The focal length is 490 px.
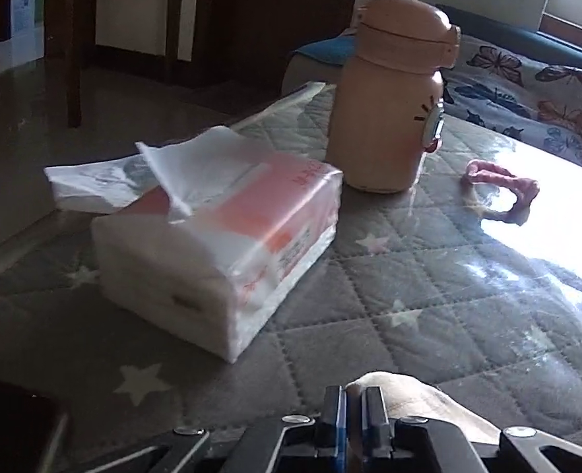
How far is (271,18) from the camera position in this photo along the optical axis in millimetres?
2421

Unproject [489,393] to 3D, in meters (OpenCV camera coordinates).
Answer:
(0.102, 0.081, 0.230)

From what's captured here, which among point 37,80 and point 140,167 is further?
point 37,80

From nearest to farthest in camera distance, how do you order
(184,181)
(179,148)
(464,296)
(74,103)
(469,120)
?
(184,181)
(179,148)
(464,296)
(469,120)
(74,103)

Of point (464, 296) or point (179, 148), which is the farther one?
point (464, 296)

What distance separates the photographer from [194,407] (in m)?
0.209

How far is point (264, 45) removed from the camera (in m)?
2.520

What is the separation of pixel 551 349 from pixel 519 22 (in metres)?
1.877

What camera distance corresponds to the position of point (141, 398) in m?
0.209

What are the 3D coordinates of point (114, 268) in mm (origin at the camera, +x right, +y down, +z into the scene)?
(-89, 15, 236)

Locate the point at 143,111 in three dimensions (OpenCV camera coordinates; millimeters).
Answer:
(-753, -633, 2349)

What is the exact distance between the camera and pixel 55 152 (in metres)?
1.943

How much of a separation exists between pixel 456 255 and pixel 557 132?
1437 mm

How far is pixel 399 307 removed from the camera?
280 mm

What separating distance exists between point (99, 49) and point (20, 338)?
313.1cm

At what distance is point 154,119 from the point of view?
89.59 inches

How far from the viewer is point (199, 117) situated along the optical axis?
231.0 cm

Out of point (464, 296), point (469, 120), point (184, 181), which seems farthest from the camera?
point (469, 120)

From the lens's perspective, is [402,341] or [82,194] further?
[82,194]

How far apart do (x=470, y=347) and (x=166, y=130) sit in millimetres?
2107

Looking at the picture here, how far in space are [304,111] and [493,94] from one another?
1.285 meters

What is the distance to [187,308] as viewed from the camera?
221 millimetres

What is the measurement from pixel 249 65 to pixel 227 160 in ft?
8.288
